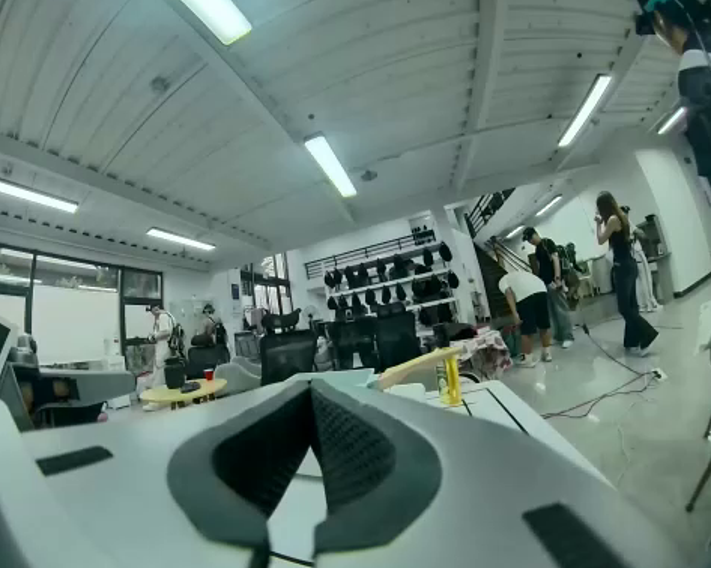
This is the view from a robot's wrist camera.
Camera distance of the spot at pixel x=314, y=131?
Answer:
Estimated at 198.4 cm.
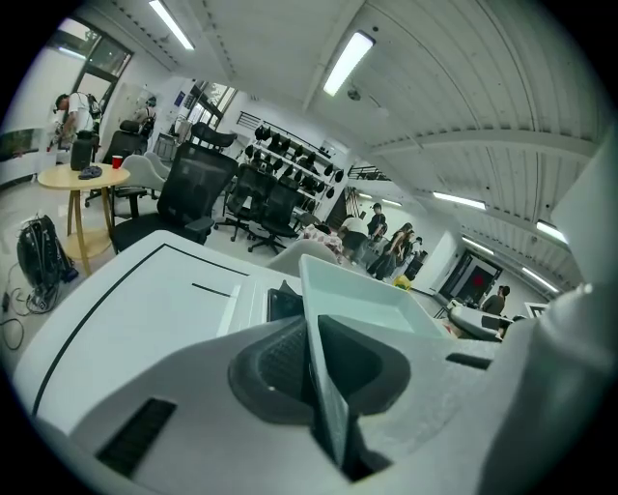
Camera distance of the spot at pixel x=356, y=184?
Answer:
Estimated at 572.2 cm.
